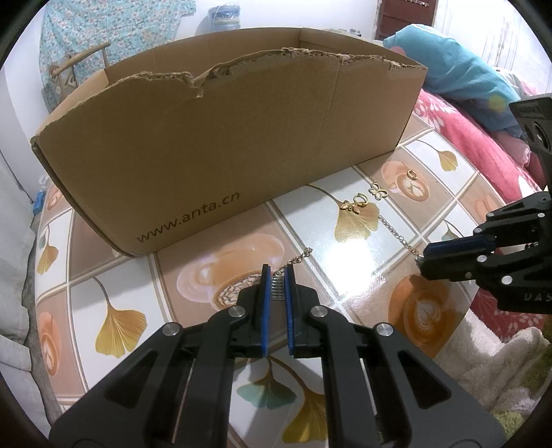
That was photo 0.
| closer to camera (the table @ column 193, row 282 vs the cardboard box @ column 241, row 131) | cardboard box |
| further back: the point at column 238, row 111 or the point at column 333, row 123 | point at column 333, row 123 |
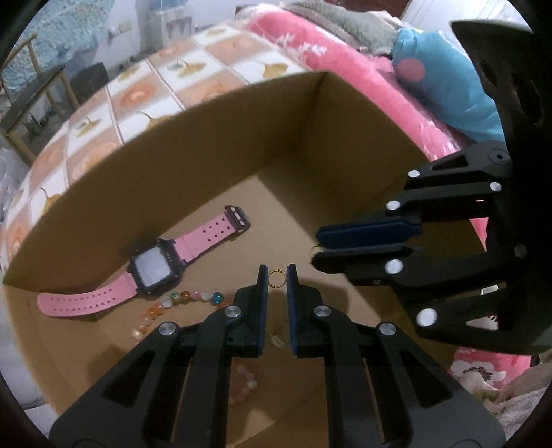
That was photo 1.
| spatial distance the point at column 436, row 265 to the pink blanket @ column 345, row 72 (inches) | 15 |
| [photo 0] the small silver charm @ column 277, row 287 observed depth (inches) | 5 |
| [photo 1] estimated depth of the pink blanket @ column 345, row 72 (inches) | 12 |
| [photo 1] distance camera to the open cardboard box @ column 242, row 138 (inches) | 6 |
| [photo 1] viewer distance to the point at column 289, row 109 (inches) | 6 |
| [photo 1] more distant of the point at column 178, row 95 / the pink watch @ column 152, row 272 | point at column 178, row 95 |
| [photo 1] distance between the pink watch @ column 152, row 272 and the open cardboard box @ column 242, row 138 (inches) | 5 |
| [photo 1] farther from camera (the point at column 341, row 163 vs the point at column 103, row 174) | point at column 341, row 163 |
